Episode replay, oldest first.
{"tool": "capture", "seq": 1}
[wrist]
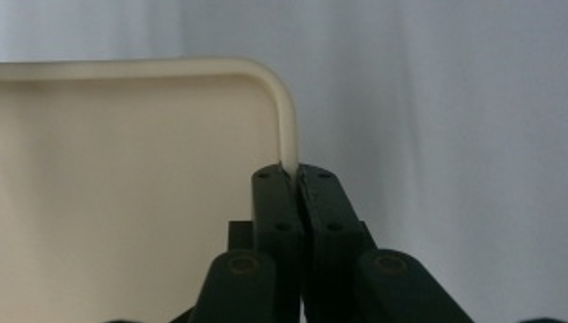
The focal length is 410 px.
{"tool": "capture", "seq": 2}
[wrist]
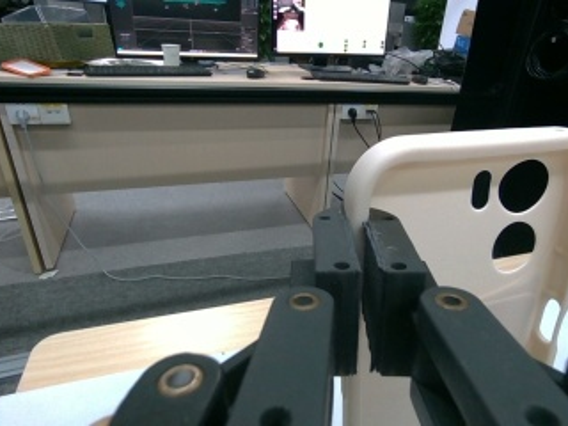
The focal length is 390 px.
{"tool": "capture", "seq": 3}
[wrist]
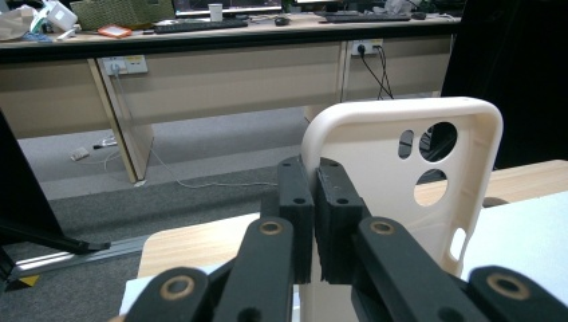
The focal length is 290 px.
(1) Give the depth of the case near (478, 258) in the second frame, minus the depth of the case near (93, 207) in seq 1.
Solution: 66 mm.
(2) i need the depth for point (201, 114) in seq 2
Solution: 1518 mm.
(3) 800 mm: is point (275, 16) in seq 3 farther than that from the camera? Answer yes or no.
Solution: Yes.
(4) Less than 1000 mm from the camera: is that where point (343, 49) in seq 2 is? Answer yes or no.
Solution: No.
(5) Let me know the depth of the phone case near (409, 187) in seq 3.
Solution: 166 mm.
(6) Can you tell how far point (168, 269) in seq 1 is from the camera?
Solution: 103 mm.
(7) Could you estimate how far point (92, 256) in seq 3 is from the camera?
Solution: 1132 mm.
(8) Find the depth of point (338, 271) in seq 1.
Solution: 74 mm.
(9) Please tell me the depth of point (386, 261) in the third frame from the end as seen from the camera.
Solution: 69 mm.
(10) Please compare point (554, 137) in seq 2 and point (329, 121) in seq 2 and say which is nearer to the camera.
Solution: Point (554, 137) in seq 2.
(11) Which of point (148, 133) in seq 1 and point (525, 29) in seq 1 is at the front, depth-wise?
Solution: Point (148, 133) in seq 1.
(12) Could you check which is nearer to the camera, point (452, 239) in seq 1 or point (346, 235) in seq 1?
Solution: Point (346, 235) in seq 1.
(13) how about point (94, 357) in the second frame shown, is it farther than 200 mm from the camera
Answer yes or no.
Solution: Yes.
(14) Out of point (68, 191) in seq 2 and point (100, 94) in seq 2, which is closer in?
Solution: Point (100, 94) in seq 2.
